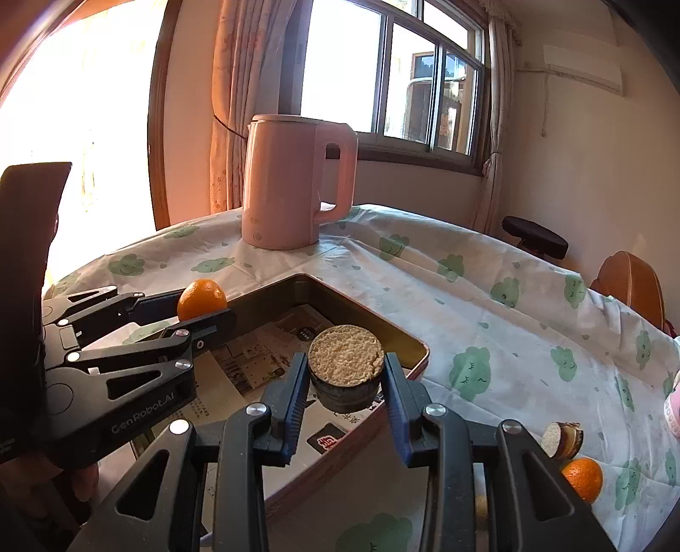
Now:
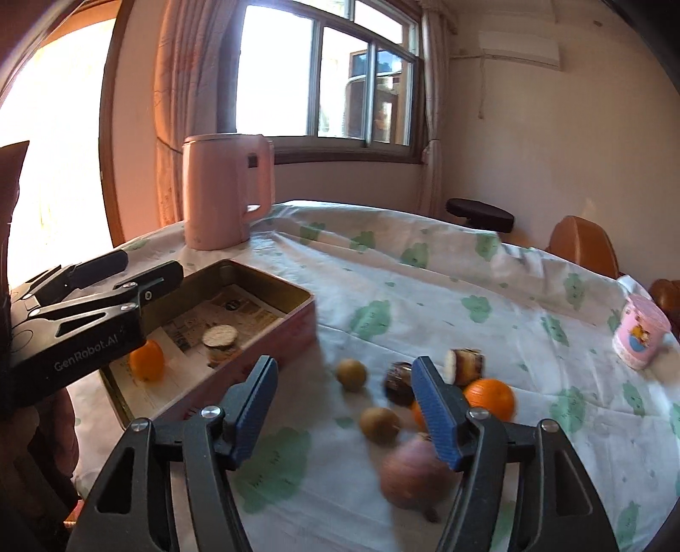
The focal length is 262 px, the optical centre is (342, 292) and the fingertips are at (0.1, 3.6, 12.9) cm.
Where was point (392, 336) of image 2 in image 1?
[492, 396]
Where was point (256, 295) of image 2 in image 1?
[334, 322]
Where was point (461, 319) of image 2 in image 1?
[553, 377]
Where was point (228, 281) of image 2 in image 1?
[299, 300]
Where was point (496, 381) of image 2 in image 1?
[592, 460]
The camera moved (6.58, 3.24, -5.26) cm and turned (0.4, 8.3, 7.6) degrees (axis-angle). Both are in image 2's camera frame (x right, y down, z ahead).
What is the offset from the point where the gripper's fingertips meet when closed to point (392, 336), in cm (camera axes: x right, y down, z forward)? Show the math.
Match in image 1: (492, 396)
Lens distortion: too large to triangulate
Depth ≈ 26.1 cm
Right of the camera = (x − centre x) × depth / focal length = (392 − 342) × 26.1 / 262 = 5.0 cm
Down from the camera = (y − centre y) × depth / focal length = (336 − 292) × 26.1 / 262 = 4.4 cm
From the fingertips = (right, down, depth) − fingertips = (5.0, 4.4, 26.1) − (0.1, 3.6, 12.9) = (4.9, 0.8, 13.2) cm
Would the fingertips close on that exact spot? no
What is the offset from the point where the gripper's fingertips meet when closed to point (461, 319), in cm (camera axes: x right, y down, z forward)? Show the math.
Match in image 1: (553, 377)
Lens distortion: too large to triangulate
Depth ≈ 28.9 cm
Right of the camera ≈ 14.2 cm
Down from the camera ≈ 3.3 cm
From the fingertips = (right, down, depth) − fingertips = (14.2, 3.3, 28.9) − (0.1, 3.6, 12.9) = (14.1, -0.3, 16.0) cm
Would the fingertips close on that exact spot? no
